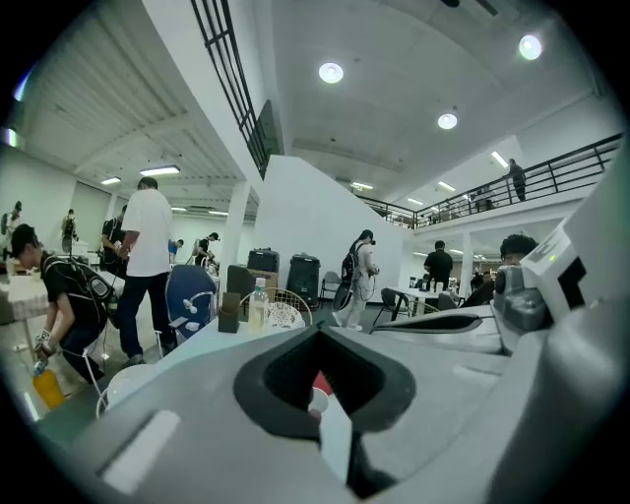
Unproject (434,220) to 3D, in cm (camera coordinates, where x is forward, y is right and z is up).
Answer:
(457.7, 437.0, 120.2)

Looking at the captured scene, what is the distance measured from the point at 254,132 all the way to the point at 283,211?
1875 millimetres

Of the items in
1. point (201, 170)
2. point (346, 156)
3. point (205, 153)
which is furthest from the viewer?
point (346, 156)

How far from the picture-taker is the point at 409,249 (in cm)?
587.4

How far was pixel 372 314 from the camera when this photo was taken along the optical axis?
9.520 feet

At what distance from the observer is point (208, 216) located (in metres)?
4.375

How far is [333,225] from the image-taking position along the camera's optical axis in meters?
3.445

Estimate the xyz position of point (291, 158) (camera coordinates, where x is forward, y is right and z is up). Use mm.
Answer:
(3444, -629, 2452)

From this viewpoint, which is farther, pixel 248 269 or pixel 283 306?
pixel 248 269

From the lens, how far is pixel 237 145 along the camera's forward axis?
1.821 m

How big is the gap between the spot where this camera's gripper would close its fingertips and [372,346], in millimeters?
49

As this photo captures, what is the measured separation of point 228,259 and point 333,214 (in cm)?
244.5

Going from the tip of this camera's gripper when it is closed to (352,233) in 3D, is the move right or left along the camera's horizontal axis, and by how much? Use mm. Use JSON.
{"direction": "right", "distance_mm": 878}

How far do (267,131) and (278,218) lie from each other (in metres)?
4.024

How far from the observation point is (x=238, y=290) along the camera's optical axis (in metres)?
1.586

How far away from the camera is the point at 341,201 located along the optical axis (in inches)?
138.14

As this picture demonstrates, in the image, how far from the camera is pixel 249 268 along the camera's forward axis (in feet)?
8.324

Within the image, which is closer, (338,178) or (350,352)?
(350,352)

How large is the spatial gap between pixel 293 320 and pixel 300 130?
609.9 centimetres

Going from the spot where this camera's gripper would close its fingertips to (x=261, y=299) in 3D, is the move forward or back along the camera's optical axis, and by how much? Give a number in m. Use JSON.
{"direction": "forward", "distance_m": 0.472}

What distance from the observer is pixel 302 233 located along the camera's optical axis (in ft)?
10.928

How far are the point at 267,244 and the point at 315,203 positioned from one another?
1479mm

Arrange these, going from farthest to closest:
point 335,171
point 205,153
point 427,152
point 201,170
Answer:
point 335,171 > point 427,152 > point 201,170 > point 205,153

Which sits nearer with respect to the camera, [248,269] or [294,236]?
[248,269]

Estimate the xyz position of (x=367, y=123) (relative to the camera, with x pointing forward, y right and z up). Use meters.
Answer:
(3.727, 1.651, 4.179)

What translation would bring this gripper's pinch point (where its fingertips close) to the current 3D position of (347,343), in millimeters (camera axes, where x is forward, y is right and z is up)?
(-34, 10, 2)

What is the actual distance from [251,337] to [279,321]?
0.483 meters
